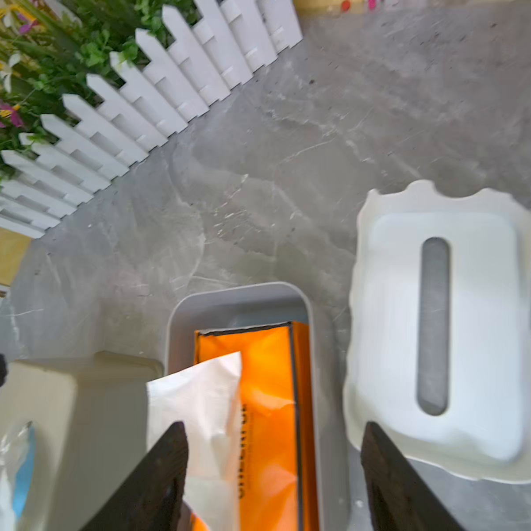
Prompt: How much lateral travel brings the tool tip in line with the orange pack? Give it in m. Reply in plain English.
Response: Taken left-right from the claw, the orange pack is located 0.004 metres right.

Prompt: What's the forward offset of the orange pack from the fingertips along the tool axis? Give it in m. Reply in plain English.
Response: The approach-axis offset between the TCP and the orange pack is 0.050 metres.

